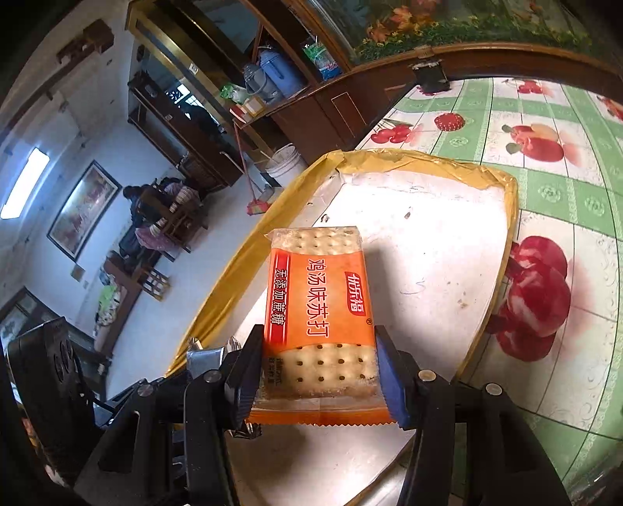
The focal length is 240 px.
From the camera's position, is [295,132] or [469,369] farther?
[295,132]

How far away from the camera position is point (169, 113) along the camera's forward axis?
2.41 meters

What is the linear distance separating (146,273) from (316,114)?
2856mm

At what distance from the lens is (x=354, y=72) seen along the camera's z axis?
2.938 feet

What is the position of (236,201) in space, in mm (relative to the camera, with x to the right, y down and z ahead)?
(-1010, -824, 2782)

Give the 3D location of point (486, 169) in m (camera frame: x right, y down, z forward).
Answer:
(0.116, -0.068, 0.125)

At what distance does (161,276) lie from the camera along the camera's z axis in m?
2.71

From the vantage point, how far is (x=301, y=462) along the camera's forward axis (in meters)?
0.12

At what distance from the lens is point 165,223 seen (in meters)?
2.52

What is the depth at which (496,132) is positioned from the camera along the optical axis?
0.601 feet

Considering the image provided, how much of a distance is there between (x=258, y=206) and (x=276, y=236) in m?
2.11

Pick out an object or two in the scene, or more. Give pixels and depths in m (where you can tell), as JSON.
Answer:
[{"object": "orange cracker packet", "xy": [317, 308], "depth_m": 0.116}, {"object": "green fruit-print cloth", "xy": [565, 195]}]

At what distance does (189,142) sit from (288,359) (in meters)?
3.73

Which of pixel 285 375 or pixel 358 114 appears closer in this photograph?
pixel 285 375

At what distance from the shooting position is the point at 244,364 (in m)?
0.09

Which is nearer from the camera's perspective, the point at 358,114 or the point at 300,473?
the point at 300,473

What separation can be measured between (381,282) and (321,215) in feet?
0.36

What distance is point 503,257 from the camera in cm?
9.2
